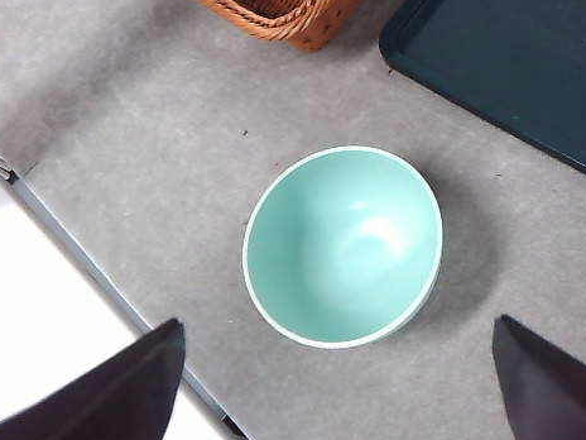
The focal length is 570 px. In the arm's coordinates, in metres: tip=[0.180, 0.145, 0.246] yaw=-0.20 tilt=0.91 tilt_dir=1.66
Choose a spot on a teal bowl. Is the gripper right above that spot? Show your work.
Teal bowl: at (344, 238)
Where the gripper would land: (483, 438)
Gap right in the picture ≈ -0.076 m
Gap up in the picture ≈ 0.125 m
Picture right, in the arm's axes = (cos(yaw), sin(yaw)) = (cos(-0.20), sin(-0.20)) = (0.980, -0.199)
Picture up, in the arm's axes = (-sin(yaw), cos(yaw)) = (0.199, 0.980)
Move = gap right × picture right + gap up × picture up = -0.076 × (0.980, -0.199) + 0.125 × (0.199, 0.980) = (-0.050, 0.138) m
New position = tip + move = (0.180, 0.145) + (-0.050, 0.138) = (0.130, 0.283) m
Length of the move = √((-0.050)² + 0.138²) = 0.147 m
Lined up (within 0.02 m)? 0.147 ≥ 0.02, so no
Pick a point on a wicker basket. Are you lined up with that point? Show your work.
Wicker basket: at (304, 10)
Where the gripper would land: (483, 438)
Gap right in the picture ≈ -0.080 m
Gap up in the picture ≈ 0.268 m
Picture right, in the arm's axes = (cos(yaw), sin(yaw)) = (cos(-0.20), sin(-0.20)) = (0.980, -0.199)
Picture up, in the arm's axes = (-sin(yaw), cos(yaw)) = (0.199, 0.980)
Move = gap right × picture right + gap up × picture up = -0.080 × (0.980, -0.199) + 0.268 × (0.199, 0.980) = (-0.025, 0.279) m
New position = tip + move = (0.180, 0.145) + (-0.025, 0.279) = (0.155, 0.424) m
Length of the move = √((-0.025)² + 0.279²) = 0.280 m
Lined up (within 0.02 m)? 0.280 ≥ 0.02, so no
